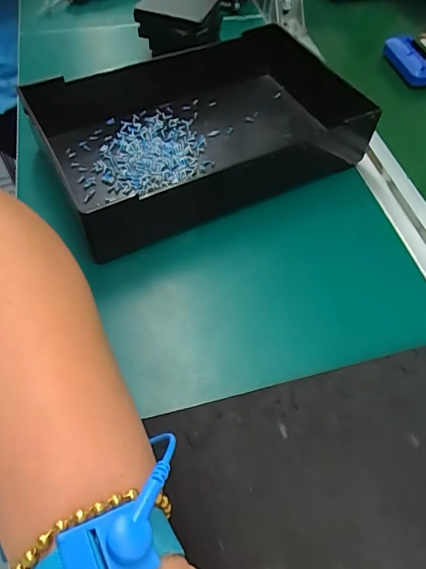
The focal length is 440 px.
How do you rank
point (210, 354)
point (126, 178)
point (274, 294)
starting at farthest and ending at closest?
1. point (126, 178)
2. point (274, 294)
3. point (210, 354)

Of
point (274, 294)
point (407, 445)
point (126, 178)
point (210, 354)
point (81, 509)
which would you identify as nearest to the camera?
point (81, 509)

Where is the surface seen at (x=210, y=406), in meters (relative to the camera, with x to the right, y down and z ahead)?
(-0.002, 0.072, 0.259)

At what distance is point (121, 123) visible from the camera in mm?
401

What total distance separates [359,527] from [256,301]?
15.2cm

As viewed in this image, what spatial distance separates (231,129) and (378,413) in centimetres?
28.0

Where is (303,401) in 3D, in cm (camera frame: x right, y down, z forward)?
(5.4, 7.0, 26.2)

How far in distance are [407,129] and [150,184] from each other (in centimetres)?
37.2

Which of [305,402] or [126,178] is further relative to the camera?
[126,178]

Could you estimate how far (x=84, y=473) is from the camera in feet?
0.581

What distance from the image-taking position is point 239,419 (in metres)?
0.253

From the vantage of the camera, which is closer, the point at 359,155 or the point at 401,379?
the point at 401,379

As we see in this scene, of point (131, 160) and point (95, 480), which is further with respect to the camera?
point (131, 160)

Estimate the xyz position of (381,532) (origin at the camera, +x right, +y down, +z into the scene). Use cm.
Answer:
(8.7, 12.7, 22.3)

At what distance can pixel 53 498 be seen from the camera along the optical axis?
0.169m

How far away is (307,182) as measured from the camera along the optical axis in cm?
38.4

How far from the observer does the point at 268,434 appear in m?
0.248

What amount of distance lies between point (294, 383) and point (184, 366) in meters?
0.070

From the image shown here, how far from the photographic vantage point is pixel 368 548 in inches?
8.59

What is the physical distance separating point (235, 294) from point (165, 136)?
172 mm

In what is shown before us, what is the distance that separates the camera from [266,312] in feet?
1.018

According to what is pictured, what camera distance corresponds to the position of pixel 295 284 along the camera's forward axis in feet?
1.069

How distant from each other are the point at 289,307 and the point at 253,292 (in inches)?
1.10
